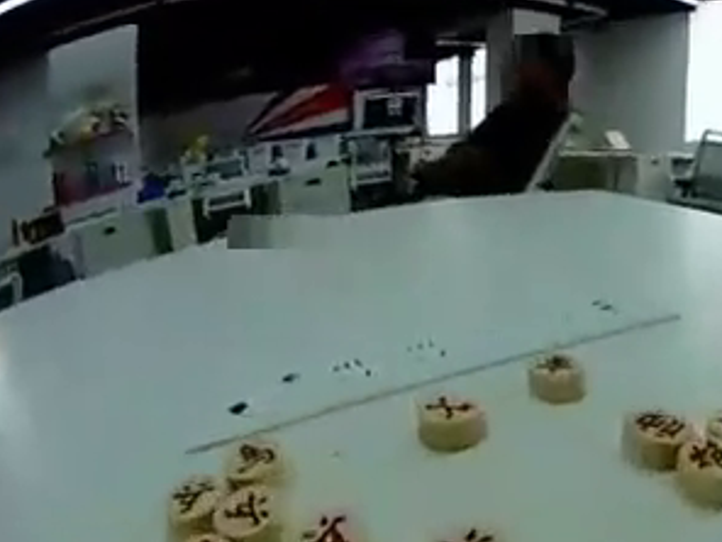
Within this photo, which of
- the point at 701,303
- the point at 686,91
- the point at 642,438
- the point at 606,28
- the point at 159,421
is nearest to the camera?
the point at 642,438

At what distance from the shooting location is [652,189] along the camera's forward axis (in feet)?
11.449

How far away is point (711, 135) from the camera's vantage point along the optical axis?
140.19 inches

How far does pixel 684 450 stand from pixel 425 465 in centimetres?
9.5

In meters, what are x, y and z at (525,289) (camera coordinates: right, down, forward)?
(0.120, 0.013, 0.364)

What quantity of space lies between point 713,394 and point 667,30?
606.4 cm

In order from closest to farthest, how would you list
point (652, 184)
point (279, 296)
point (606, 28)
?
point (279, 296), point (652, 184), point (606, 28)

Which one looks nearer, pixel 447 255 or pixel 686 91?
pixel 447 255

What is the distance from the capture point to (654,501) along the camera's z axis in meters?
0.135

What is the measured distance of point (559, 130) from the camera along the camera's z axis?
151.5 cm

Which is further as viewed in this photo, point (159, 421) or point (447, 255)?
point (447, 255)

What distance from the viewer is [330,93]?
18.171 feet

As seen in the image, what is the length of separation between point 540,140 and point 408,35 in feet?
5.691

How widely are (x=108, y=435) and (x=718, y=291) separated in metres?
0.422

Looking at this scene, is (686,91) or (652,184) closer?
(652,184)

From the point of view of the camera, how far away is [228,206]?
4647mm

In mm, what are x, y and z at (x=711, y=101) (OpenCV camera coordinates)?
(3299, -1940, 4187)

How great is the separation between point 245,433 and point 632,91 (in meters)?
6.225

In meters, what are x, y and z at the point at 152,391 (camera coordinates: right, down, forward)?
(-0.129, 0.062, 0.287)

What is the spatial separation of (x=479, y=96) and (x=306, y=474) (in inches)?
249.98

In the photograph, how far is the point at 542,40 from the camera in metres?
1.459

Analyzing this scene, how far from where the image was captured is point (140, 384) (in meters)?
0.300

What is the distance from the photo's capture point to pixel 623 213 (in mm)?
672
